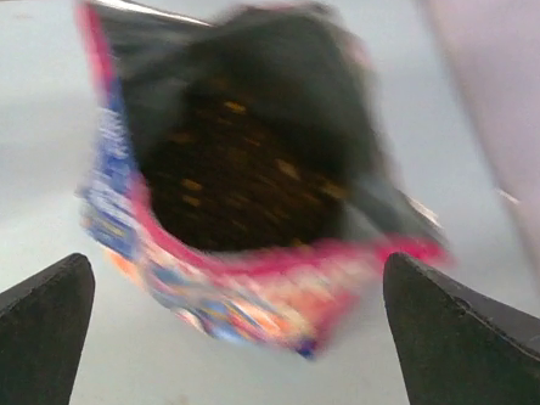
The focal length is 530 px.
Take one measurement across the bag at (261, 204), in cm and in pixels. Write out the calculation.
Real size ≈ 23.2 cm
Endpoints: (259, 7), (264, 343)
Size in the image = √((264 - 259)² + (343 - 7)²) = 336 px
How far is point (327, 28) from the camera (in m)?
0.312
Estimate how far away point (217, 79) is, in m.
0.462
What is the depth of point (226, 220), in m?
0.450
